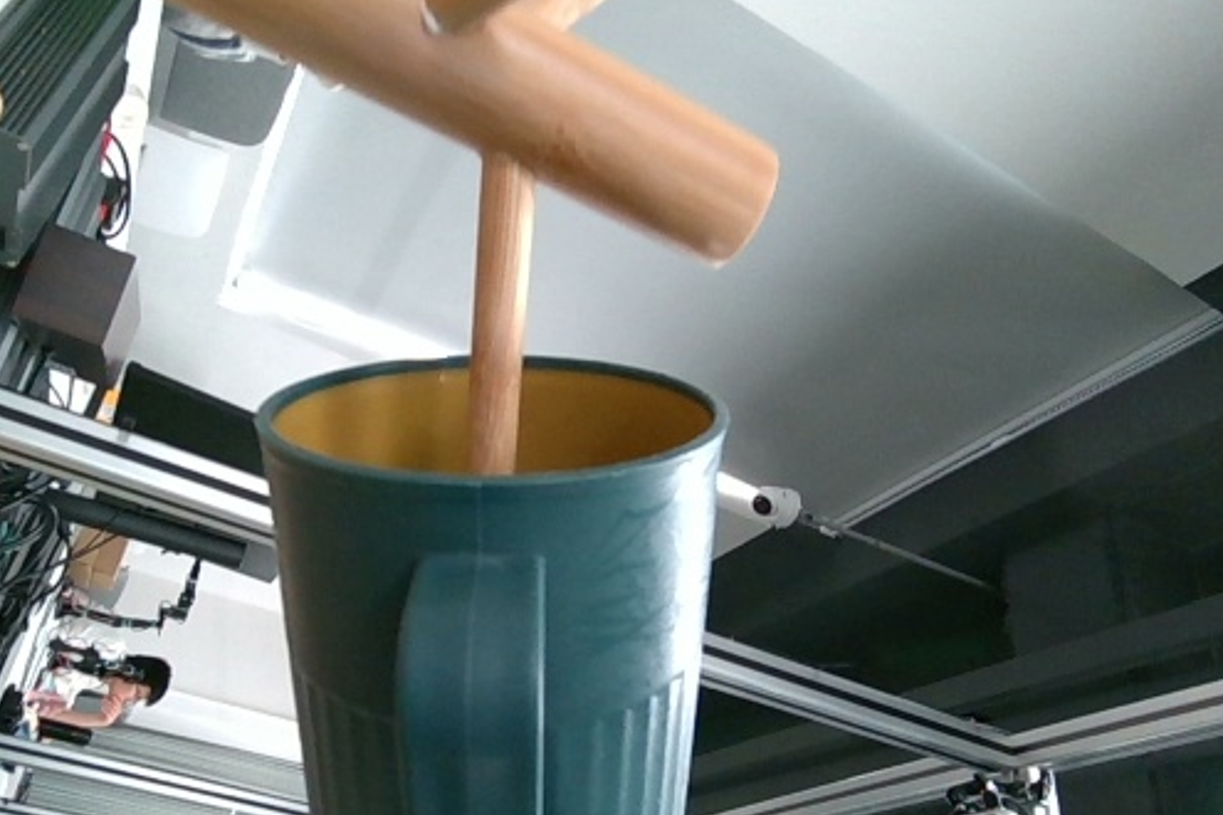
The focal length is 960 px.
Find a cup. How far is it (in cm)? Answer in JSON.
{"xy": [495, 631], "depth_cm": 12.1}
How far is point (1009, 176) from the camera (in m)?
2.834
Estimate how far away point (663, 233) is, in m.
0.178
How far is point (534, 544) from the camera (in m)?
0.132
